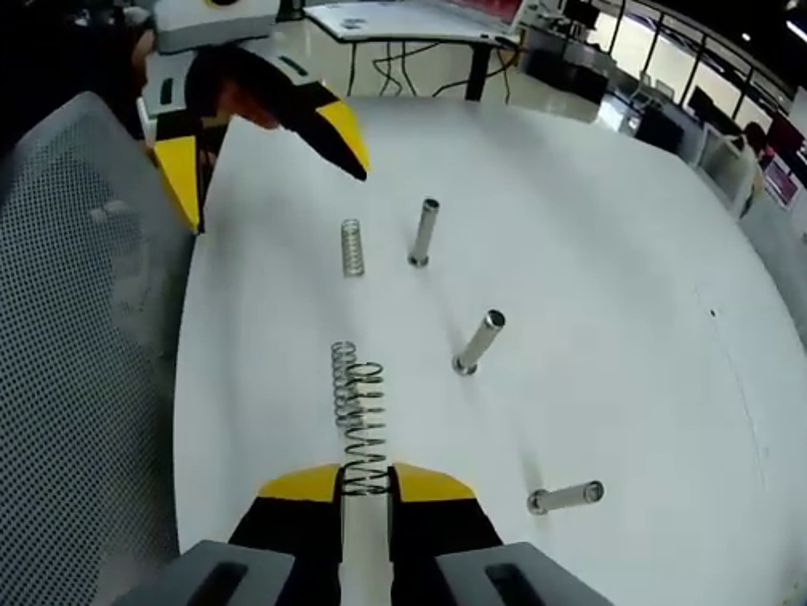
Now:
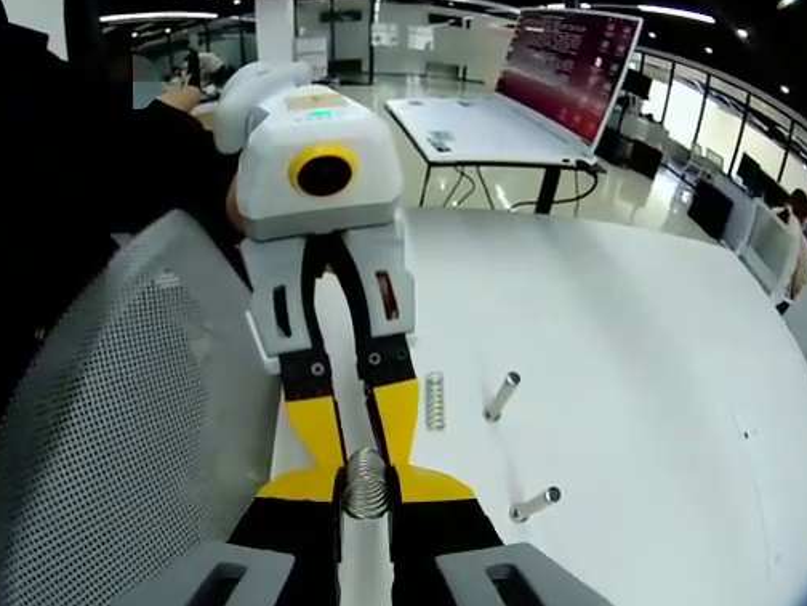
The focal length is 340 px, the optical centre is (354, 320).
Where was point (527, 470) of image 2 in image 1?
[468, 312]
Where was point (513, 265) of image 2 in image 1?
[437, 136]
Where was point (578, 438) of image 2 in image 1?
[524, 282]
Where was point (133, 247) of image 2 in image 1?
[41, 128]
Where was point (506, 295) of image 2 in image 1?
[430, 159]
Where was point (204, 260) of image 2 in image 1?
[109, 138]
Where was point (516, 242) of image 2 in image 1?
[440, 120]
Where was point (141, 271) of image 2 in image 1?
[47, 148]
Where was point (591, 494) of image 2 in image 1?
[550, 341]
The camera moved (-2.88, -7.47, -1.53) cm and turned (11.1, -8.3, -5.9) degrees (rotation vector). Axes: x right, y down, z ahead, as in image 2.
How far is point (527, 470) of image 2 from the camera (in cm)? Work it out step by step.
Same point in image 1: (468, 312)
Lens distortion: too large to triangulate
Estimated depth ≈ 23.2 cm
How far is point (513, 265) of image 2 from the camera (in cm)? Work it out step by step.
Same point in image 1: (437, 136)
Lens distortion: too large to triangulate
Estimated depth ≈ 42.6 cm
